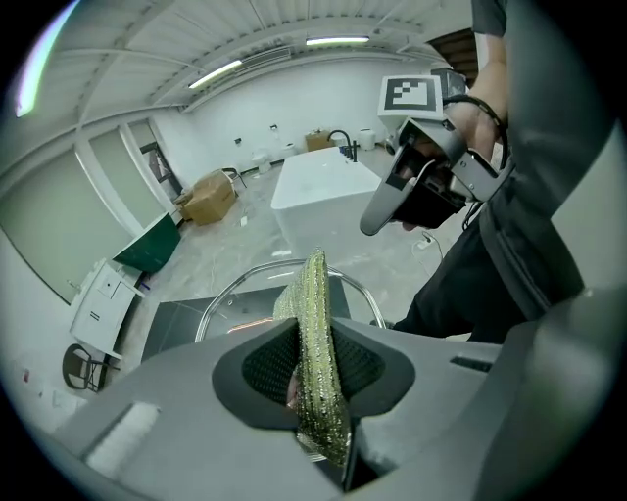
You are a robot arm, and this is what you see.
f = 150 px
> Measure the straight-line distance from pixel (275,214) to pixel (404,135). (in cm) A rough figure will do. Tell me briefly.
Close to 87cm.
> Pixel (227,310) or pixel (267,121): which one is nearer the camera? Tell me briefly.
It's pixel (227,310).
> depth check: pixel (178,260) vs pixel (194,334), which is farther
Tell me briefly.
That would be pixel (178,260).
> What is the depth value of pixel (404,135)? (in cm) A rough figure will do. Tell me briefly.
The depth is 12cm.
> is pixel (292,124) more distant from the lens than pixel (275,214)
Yes.
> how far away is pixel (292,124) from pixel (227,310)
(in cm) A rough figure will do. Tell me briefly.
It comes to 480cm.
